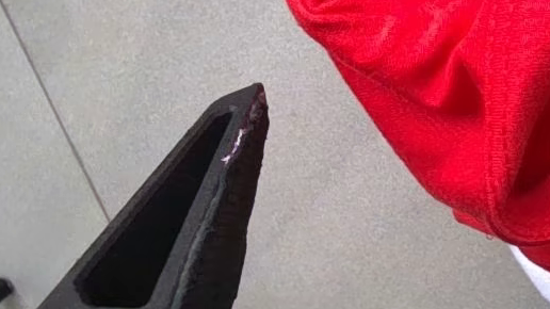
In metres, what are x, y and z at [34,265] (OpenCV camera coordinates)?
(-0.273, 0.129, 0.889)

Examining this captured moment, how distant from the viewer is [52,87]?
77.4 cm

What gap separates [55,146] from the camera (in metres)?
0.80

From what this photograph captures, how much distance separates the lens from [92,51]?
0.74 meters

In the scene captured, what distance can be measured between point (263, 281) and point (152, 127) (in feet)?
0.65

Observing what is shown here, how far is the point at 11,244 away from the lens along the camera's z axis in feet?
2.91

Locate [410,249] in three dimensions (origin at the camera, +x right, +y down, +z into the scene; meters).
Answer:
(0.133, 0.092, 0.677)

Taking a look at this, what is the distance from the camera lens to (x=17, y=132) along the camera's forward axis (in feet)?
2.68

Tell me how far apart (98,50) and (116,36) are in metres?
0.03

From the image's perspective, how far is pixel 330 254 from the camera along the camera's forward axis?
71.7cm

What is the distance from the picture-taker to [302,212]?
711 mm

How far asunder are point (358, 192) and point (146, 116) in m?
0.23

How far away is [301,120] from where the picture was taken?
67.2cm

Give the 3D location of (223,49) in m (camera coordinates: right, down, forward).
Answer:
(-0.046, -0.100, 0.678)

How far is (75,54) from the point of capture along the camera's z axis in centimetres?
74.7

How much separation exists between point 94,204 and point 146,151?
3.97 inches
